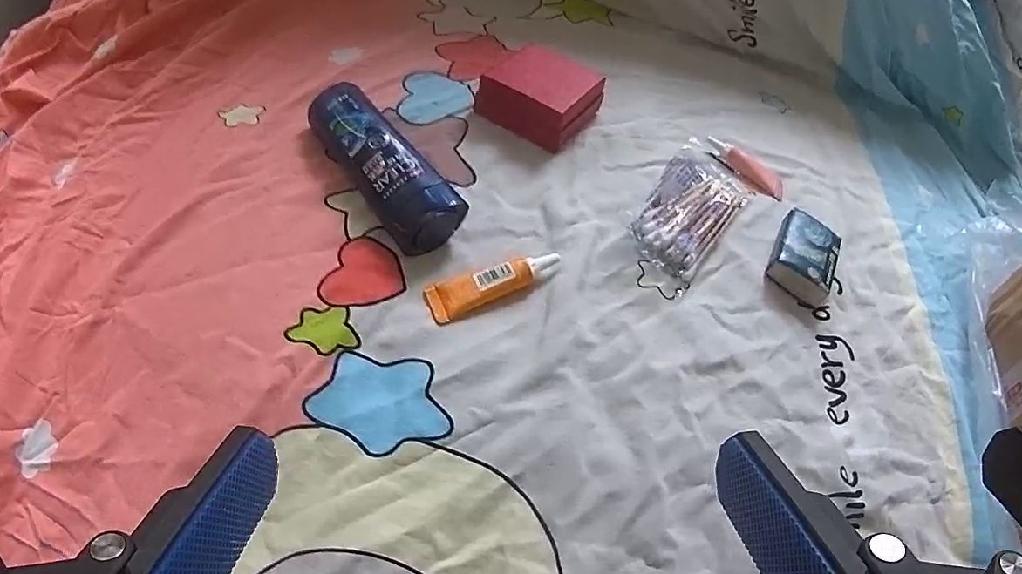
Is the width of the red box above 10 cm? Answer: No.
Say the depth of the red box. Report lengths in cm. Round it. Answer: Roughly 32 cm.
